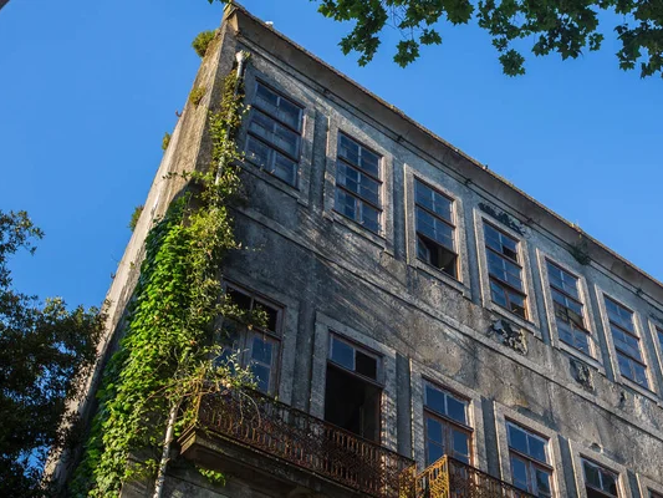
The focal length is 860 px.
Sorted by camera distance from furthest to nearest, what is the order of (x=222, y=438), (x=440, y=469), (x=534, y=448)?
(x=534, y=448)
(x=440, y=469)
(x=222, y=438)

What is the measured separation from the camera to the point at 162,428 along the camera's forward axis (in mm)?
8852

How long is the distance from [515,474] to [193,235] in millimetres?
5512

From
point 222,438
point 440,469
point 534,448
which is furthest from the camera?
point 534,448

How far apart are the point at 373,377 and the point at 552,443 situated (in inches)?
130

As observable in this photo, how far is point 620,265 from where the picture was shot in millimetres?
17159

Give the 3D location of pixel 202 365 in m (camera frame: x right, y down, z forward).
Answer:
(-1.36, 1.23, 9.04)

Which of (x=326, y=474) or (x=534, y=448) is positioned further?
(x=534, y=448)

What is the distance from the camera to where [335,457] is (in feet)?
31.2

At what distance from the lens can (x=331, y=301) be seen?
37.8 feet

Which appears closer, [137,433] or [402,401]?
[137,433]

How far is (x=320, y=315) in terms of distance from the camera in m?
11.2

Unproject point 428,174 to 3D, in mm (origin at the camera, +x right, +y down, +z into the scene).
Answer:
(1690, -1290, 15017)

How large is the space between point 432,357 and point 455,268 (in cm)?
232

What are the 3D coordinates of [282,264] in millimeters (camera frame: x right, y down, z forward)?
(-640, 205, 11344)

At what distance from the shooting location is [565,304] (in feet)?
50.9

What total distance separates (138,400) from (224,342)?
4.53 ft

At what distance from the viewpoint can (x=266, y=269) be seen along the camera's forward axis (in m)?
11.1

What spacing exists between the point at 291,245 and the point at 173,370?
2942 millimetres

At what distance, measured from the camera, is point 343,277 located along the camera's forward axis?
39.3ft

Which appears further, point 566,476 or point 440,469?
point 566,476

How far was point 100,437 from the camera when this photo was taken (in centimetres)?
908

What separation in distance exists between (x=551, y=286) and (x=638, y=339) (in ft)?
7.73
